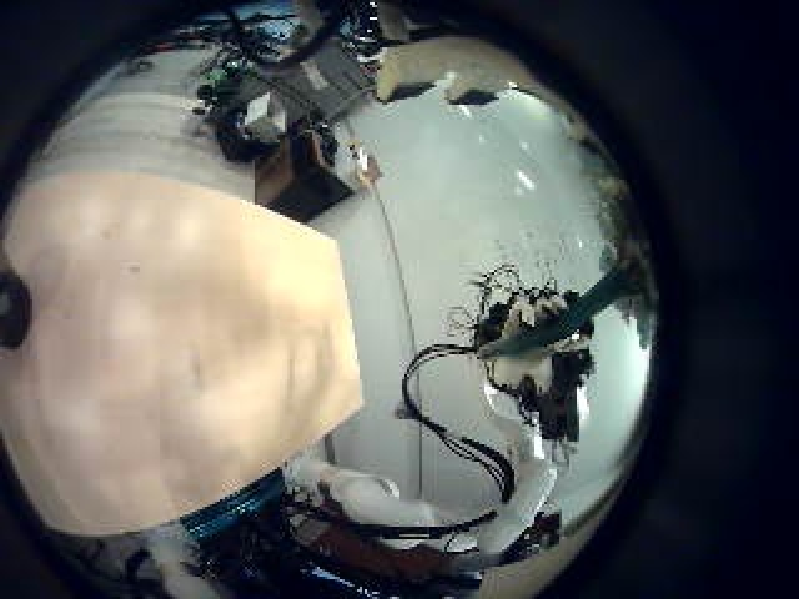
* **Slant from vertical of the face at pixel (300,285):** 90 degrees
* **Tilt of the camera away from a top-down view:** 77 degrees
